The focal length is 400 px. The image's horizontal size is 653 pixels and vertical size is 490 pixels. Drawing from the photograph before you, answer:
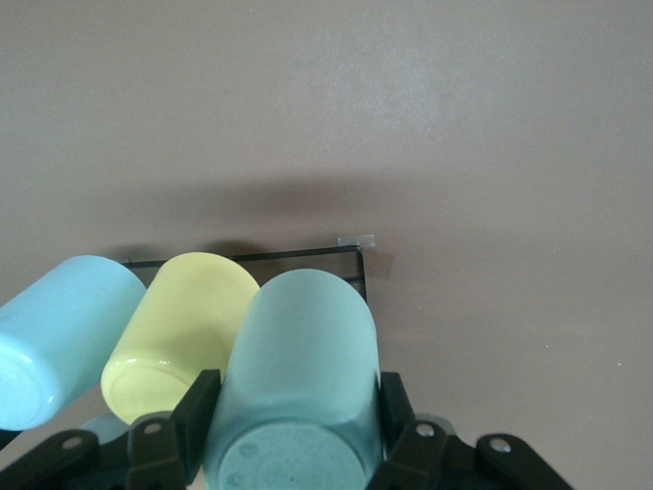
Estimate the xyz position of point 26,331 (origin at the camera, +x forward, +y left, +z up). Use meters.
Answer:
(0.195, 0.151, -0.042)

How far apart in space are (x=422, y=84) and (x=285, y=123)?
109mm

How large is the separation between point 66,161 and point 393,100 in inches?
10.59

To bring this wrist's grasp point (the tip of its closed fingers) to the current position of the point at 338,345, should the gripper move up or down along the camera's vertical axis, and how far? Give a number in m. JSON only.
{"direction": "up", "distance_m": 0.023}

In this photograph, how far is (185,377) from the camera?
19.2 centimetres

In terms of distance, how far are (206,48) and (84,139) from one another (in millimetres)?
125

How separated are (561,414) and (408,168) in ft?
0.910

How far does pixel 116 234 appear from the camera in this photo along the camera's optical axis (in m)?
0.338

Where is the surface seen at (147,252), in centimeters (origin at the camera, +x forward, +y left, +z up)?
(34.1, 15.8, -0.5)

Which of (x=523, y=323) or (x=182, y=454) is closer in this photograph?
(x=182, y=454)

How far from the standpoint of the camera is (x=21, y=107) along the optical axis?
1.022 ft

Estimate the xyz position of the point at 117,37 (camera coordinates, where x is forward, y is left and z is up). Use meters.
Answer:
(0.295, 0.160, 0.158)

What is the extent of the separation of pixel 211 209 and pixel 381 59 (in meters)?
0.178

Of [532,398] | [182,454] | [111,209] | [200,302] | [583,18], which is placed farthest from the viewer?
[532,398]

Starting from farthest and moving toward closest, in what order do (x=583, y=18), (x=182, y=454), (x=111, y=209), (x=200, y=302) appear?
(x=111, y=209)
(x=583, y=18)
(x=200, y=302)
(x=182, y=454)

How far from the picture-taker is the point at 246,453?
0.117 m

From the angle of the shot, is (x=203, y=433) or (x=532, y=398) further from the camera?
(x=532, y=398)

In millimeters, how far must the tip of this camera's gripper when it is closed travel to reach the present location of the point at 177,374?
69

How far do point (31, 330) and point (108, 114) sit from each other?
0.615 feet

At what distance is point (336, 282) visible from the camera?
192 millimetres

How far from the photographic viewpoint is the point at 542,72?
29.2 centimetres

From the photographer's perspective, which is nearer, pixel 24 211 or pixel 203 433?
pixel 203 433

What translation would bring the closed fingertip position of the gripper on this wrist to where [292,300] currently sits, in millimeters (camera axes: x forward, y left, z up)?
(10, 5, 36)

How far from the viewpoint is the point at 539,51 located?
0.288 meters

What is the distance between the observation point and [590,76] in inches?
11.46

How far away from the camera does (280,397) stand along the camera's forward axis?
0.397ft

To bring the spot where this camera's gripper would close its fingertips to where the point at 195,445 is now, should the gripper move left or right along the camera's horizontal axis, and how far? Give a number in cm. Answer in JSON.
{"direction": "left", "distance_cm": 3.1}
